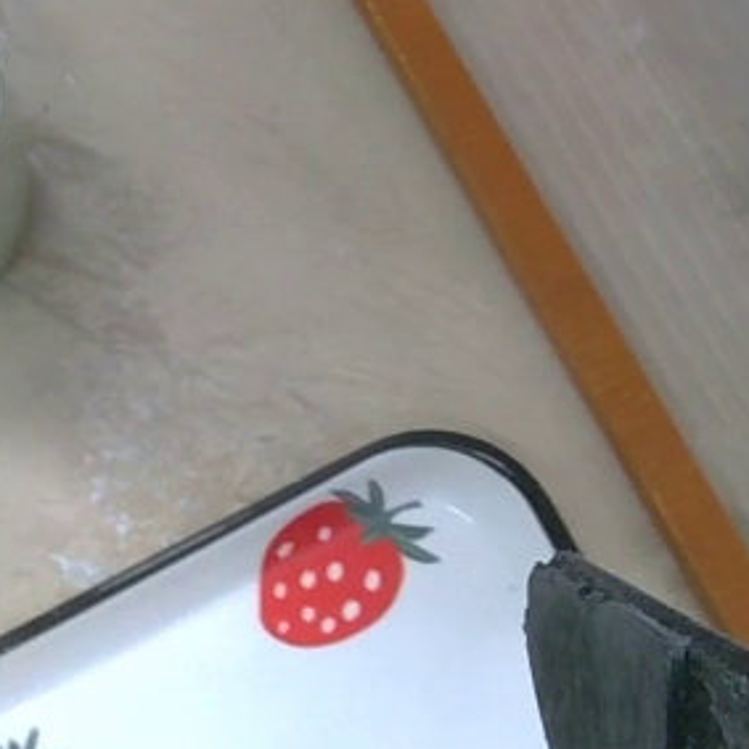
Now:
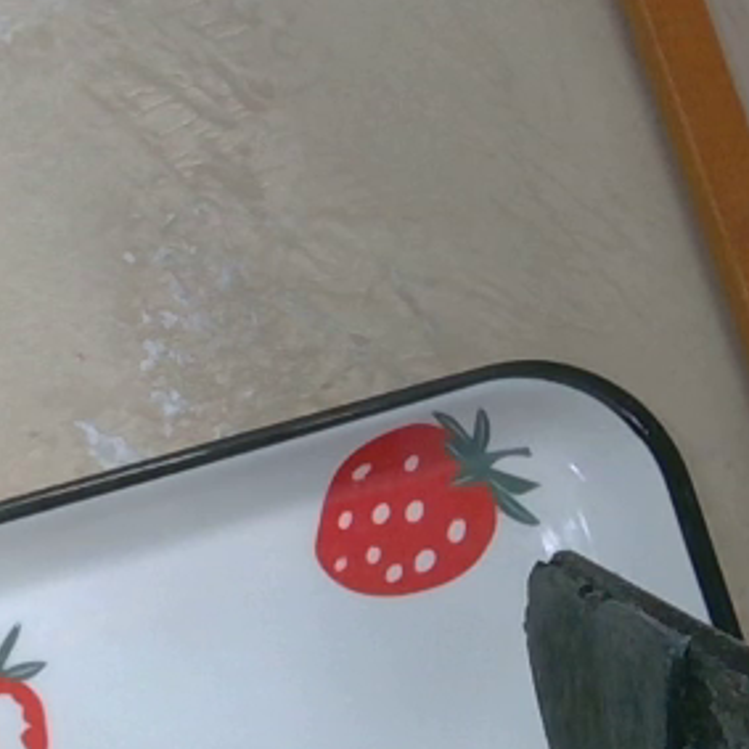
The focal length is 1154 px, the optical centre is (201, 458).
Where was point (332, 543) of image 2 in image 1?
[273, 612]
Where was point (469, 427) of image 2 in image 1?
[365, 495]
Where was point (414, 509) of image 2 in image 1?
[334, 570]
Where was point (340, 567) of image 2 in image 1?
[283, 629]
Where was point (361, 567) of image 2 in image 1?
[300, 626]
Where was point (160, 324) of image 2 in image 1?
[101, 461]
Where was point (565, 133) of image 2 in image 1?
[401, 231]
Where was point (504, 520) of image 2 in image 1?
[409, 563]
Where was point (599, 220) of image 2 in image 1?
[443, 298]
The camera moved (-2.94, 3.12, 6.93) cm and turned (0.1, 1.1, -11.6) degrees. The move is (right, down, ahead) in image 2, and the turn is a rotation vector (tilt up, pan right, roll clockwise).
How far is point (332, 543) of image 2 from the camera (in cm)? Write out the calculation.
In image 1: (273, 612)
Lens distortion: small
Without the rotation = (273, 612) rotated by (-0.1, -1.1, 11.6) degrees = (218, 623)
Shift in x = 218 - 332 = -114 px
Pixels from centre = 218 - 201 = 17 px
Depth = (focal length * move right - pixels from centre * move ahead) / shift = (1154 * (-2.94) - 17 * 6.93) / (-114) = (-3392.76 - 117.81) / (-114) = -3510.57 / (-114) = 30.8 cm
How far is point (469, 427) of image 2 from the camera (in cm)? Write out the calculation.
In image 1: (365, 495)
Lens distortion: small
Without the rotation = (365, 495) rotated by (-0.1, -1.1, 11.6) degrees = (332, 527)
Shift in x = 332 - 469 = -137 px
Pixels from centre = 332 - 201 = 131 px
Depth = (focal length * move right - pixels from centre * move ahead) / shift = (1154 * (-2.94) - 131 * 6.93) / (-137) = (-3392.76 - 907.83) / (-137) = -4300.59 / (-137) = 31.4 cm
